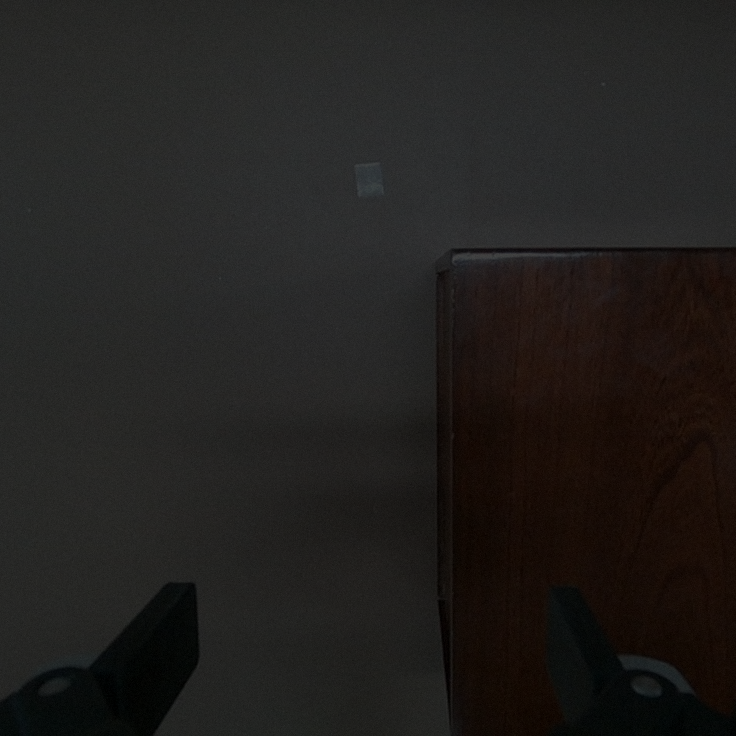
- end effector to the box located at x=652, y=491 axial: 8.2 inches
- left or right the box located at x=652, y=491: Right
